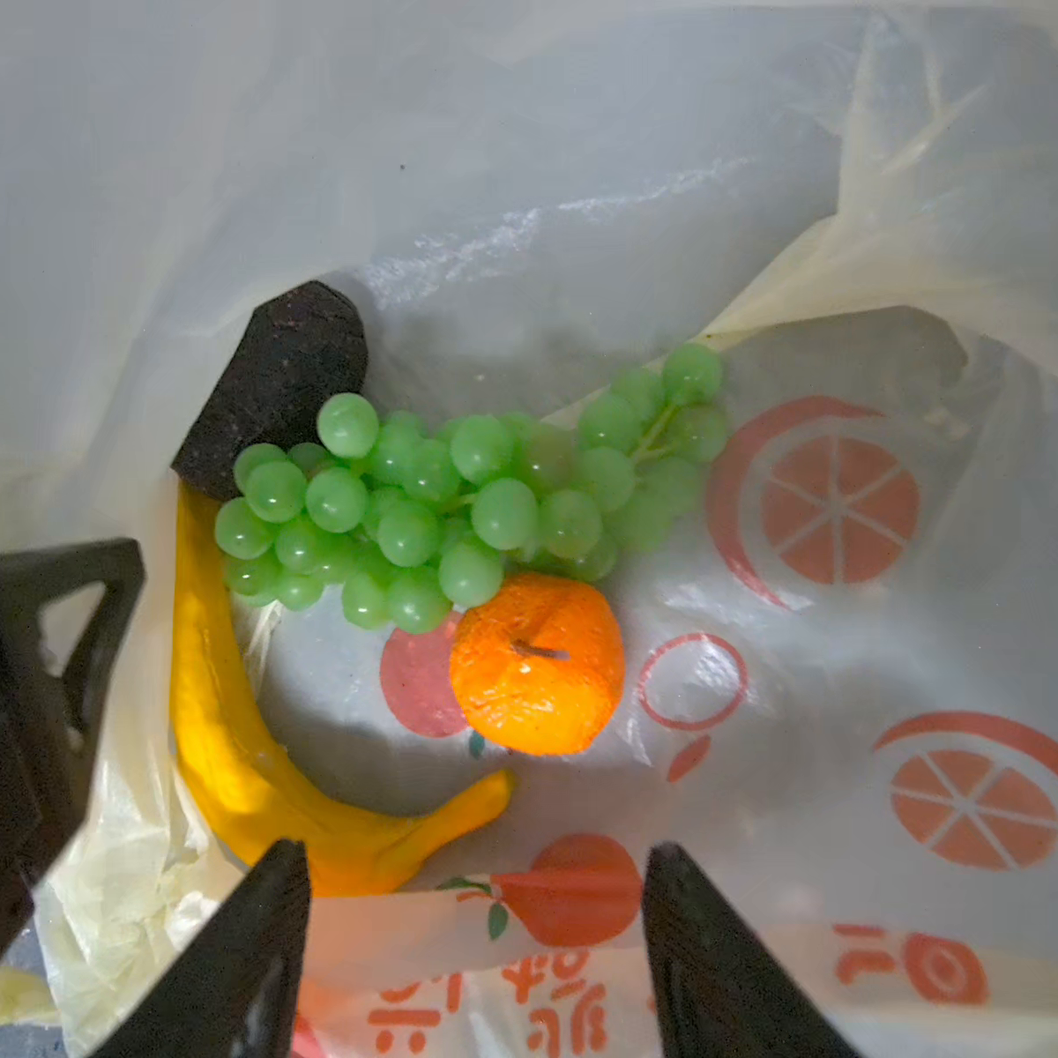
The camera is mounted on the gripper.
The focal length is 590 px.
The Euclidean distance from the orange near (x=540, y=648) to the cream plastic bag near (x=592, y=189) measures 16 cm.
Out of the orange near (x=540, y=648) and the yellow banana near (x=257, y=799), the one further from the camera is the yellow banana.
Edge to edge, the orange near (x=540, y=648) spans 5 cm.
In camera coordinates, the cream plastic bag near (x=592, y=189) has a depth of 23 cm.
